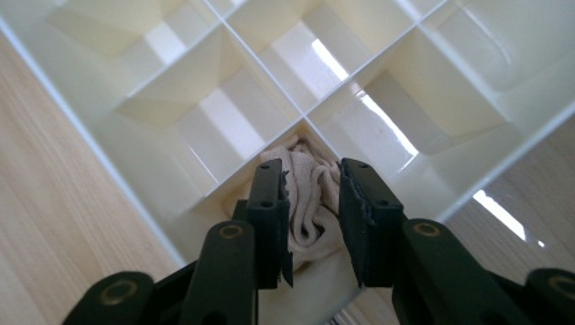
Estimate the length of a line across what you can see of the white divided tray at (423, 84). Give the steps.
Physical size ≈ 15.4 cm
Opposite edges: (80, 131), (551, 131)
Size in pixels = 551 - 80 = 471 px
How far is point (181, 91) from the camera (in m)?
0.155
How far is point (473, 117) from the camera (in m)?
0.137
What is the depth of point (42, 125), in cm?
18.7
